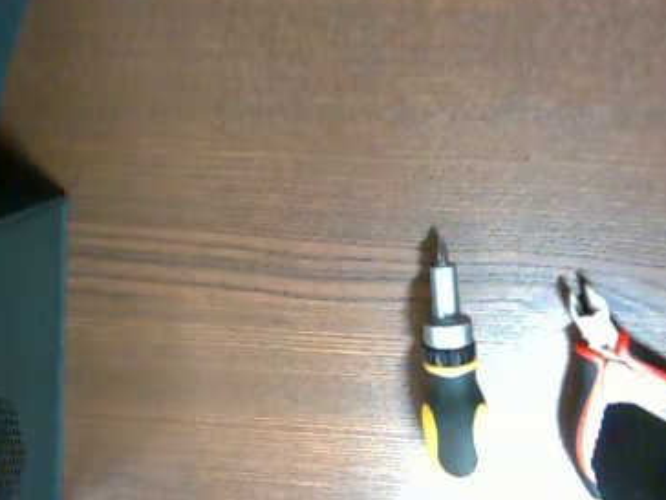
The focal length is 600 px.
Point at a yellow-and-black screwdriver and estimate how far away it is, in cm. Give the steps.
Location: (452, 409)
Endpoints: (422, 352), (476, 354)
Size in the image = √((476 - 422)² + (354 - 352)²) = 54 px
Actual size ≈ 2.3 cm
Depth = focal length × actual size / size in the image = 600 × 2.3 / 54 = 25.6 cm
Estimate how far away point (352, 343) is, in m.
0.289
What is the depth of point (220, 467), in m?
0.309
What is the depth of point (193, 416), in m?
0.304
